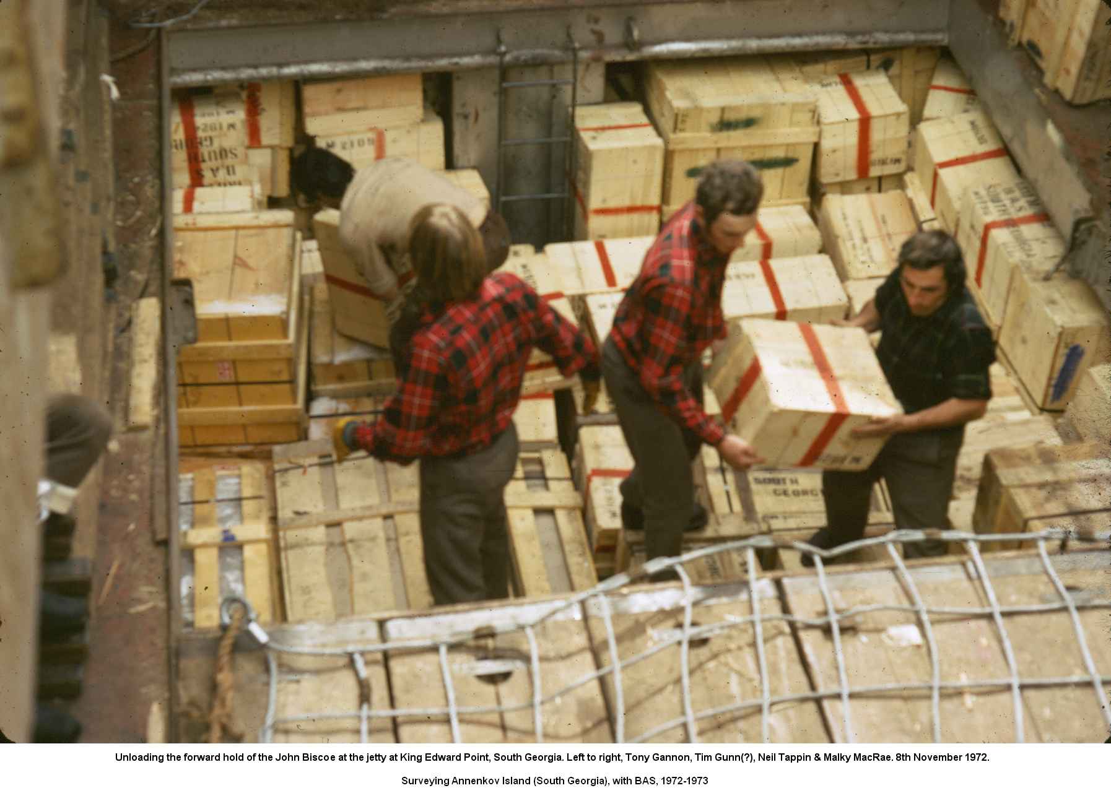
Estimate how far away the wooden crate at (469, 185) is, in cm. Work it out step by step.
Endpoints: (444, 171), (490, 204)
True size: about 35.9 cm
Size in pixels = sqrt((490 - 444)^2 + (204 - 171)^2) = 57 px
Focal length: about 1290 px
Distance = focal length * true size / size in pixels = 1290 * 35.9 / 57 = 812.5 cm
